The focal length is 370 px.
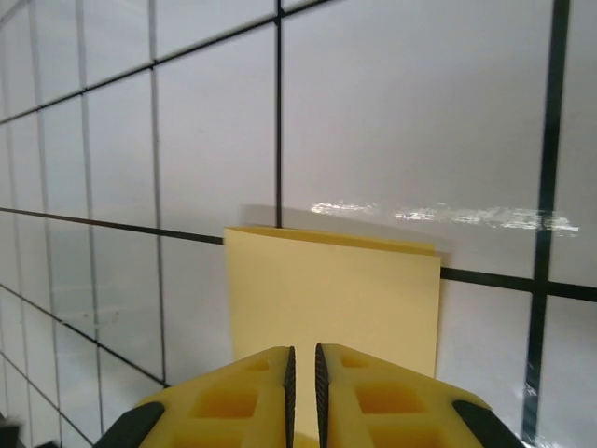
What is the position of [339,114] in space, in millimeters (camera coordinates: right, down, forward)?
(16, -44, 141)

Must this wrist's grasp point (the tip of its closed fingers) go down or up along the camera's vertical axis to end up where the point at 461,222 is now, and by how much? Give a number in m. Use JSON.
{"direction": "up", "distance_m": 0.036}

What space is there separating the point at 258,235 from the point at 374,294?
0.061 metres

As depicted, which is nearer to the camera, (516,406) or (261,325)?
(516,406)

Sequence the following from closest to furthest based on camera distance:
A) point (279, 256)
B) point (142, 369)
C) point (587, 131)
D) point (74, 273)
point (587, 131)
point (279, 256)
point (142, 369)
point (74, 273)

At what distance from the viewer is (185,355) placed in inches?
8.71

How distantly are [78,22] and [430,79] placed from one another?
28.0cm

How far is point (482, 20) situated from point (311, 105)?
0.214 feet

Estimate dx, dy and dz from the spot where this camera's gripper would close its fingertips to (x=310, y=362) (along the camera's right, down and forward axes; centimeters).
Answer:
(0.3, 2.5, 7.0)

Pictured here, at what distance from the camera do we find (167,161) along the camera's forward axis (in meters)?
0.216

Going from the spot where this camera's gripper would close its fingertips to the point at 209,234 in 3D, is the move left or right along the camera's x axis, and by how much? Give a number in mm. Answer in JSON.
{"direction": "left", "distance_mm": 49}

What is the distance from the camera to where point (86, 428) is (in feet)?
1.088

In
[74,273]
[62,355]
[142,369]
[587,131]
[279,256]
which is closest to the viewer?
[587,131]

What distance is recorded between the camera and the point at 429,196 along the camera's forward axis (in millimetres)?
122

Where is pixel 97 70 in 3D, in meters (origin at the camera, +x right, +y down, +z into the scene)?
(-0.144, -0.113, 0.262)

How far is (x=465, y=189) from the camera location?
0.115 metres

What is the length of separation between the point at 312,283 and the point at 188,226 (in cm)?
8.8

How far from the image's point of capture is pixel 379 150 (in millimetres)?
132

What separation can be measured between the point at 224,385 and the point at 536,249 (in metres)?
0.092

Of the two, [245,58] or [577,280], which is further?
[245,58]

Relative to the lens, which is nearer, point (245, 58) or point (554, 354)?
point (554, 354)

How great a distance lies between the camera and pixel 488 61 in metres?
0.108

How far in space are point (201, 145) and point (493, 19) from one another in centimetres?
14.1

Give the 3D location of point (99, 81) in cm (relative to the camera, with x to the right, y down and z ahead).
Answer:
(-14.2, -10.5, 26.1)

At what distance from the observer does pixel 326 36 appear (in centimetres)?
14.2

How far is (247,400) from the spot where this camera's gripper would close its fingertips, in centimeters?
2.5

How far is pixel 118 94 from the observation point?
246 mm
